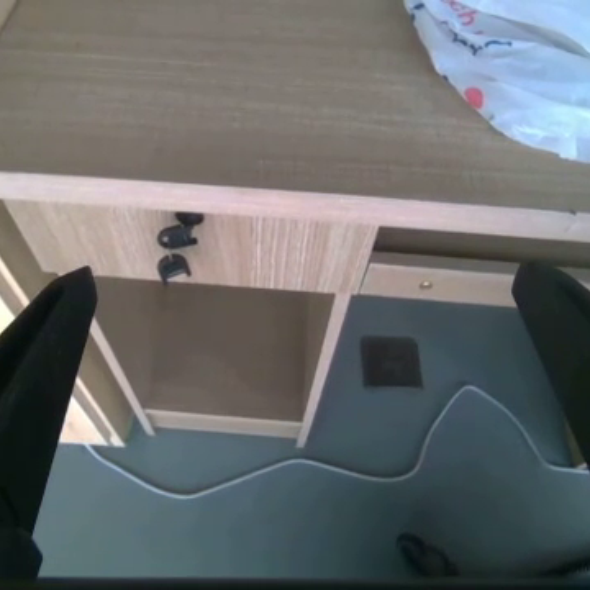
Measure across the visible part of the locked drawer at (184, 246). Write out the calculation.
Real size ≈ 29.0 cm
Endpoints: (23, 235), (366, 260)
Apparent size = √((366 − 23)² + (260 − 235)²) = 344 px
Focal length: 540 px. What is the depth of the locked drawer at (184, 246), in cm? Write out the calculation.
Depth = focal length × real size / apparent size = 540 × 29.0 / 344 = 45.5 cm
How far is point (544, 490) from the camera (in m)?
0.995
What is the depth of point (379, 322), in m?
1.160
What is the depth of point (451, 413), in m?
1.060
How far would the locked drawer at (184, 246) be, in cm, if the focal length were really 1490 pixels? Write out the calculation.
Depth = focal length × real size / apparent size = 1490 × 29.0 / 344 = 125.6 cm
